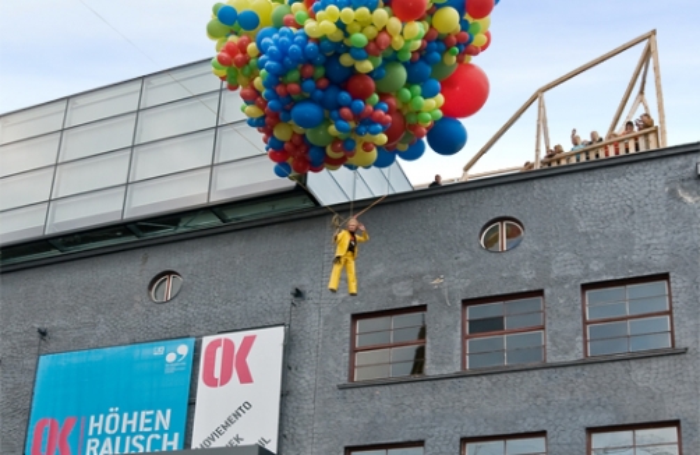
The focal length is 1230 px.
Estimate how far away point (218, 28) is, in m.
18.688
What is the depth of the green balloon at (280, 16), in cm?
1801.6
